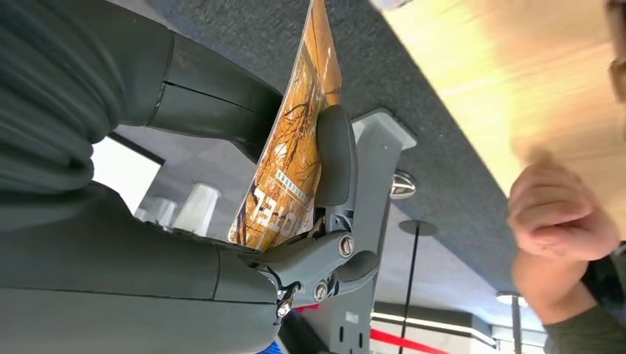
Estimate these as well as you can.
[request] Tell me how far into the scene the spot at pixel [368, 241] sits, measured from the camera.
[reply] 1.37 meters
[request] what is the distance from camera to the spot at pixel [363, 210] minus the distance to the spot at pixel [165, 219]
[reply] -2.04 meters
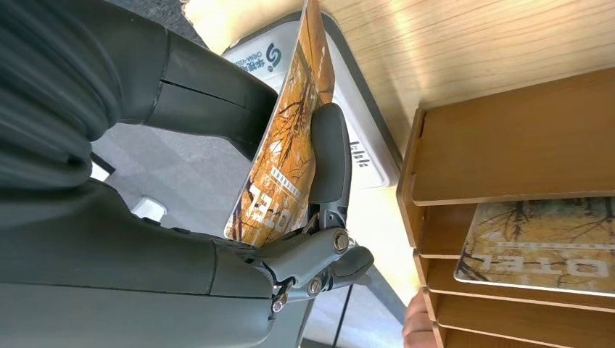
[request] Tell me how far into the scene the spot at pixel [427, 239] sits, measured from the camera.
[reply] 0.18 meters
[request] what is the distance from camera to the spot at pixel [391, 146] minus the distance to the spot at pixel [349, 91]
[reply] 0.04 meters
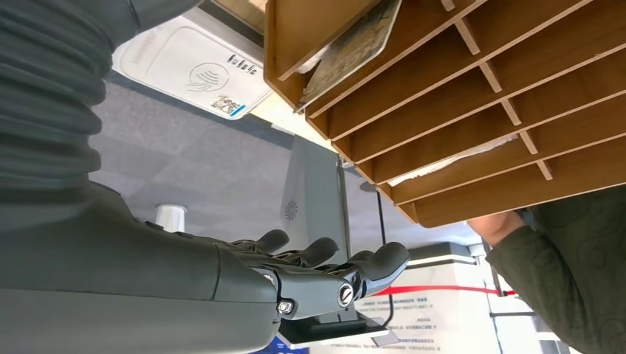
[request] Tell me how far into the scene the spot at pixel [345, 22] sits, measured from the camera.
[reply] 0.17 meters
